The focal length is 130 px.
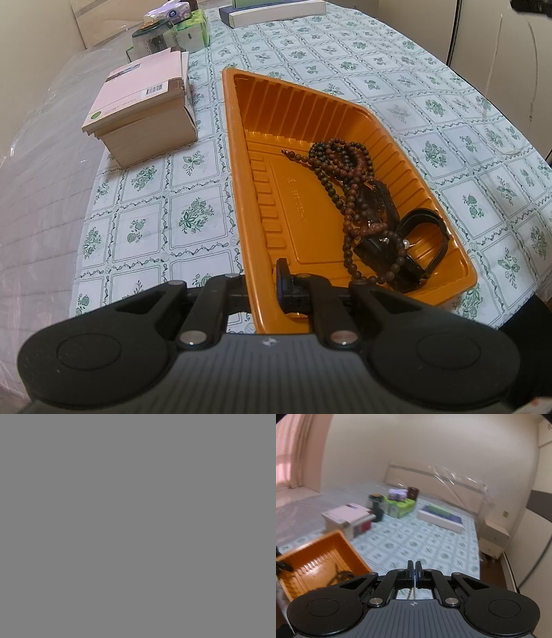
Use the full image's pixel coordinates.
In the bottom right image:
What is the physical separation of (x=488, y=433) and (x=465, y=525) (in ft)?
5.18

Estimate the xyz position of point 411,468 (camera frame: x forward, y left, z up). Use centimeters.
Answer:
(193.3, 3.0, 105.0)

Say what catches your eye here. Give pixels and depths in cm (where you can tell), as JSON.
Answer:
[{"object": "nightstand", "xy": [495, 539], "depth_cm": 154.0}, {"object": "tray", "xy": [319, 562], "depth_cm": 33.1}, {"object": "thin pearl necklace", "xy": [411, 593]}]

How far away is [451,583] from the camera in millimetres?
83

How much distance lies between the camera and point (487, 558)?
169.4 cm

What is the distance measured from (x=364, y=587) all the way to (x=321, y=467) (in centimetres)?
152.9

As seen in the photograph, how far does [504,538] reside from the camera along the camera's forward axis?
1.48 m

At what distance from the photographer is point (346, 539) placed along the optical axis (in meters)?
0.39

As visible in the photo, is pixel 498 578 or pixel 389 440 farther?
pixel 389 440

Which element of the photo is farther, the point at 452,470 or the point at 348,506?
the point at 452,470

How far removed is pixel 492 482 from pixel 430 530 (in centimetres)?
146.8

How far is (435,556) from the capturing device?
24.86 inches

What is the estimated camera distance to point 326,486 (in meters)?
1.16

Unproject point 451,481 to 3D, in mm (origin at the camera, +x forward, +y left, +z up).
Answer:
(1778, -566, 769)

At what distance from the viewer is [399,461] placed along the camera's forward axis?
1951 millimetres

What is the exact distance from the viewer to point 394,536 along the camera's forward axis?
706 millimetres

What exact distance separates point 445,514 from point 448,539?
0.30 meters

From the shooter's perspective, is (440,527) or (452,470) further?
(452,470)
